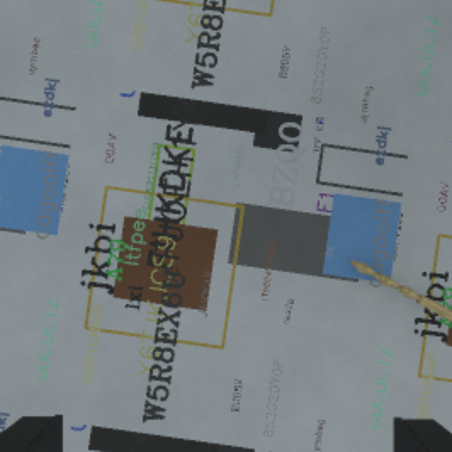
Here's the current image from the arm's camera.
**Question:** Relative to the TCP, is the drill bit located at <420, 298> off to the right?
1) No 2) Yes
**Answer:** 2

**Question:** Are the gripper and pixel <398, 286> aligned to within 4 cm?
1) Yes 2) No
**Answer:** 2

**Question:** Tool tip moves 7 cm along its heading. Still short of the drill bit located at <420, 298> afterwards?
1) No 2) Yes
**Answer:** 2

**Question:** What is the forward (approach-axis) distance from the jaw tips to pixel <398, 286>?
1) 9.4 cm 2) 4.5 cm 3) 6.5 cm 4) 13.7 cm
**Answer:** 4

